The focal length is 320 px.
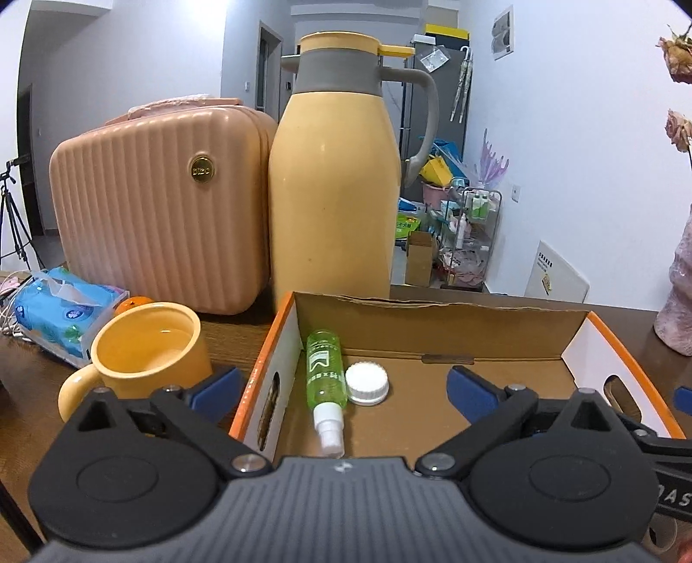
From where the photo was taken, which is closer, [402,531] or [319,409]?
[402,531]

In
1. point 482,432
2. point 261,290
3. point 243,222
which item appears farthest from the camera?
point 261,290

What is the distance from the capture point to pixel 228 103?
31.3 centimetres

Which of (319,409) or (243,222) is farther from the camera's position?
(243,222)

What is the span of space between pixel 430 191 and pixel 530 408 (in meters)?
2.58

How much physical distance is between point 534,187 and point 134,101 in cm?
308.2

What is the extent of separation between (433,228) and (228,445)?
7.954 ft

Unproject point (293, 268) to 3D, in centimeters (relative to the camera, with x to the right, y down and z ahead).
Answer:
(-5.1, -2.1, 32.2)

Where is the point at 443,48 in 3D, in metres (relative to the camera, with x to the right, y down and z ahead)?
(0.838, -2.052, 2.100)

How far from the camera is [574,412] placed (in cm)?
7.2

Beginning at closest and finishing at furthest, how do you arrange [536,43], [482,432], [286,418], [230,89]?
[482,432], [286,418], [536,43], [230,89]

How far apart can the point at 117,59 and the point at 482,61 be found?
10.370 ft

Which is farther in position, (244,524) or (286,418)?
(286,418)

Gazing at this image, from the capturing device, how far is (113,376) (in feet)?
0.56

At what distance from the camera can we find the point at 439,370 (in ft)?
1.01

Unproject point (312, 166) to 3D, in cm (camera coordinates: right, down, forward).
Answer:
(-2.9, -11.0, 27.4)

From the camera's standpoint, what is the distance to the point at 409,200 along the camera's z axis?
2.81m

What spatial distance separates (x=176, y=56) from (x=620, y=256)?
3078 millimetres

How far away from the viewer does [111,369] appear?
20.3cm

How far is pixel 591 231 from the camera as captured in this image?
886mm

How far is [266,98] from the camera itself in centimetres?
323.5

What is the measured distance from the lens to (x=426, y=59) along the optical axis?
85.49 inches

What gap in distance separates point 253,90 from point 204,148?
309.7cm
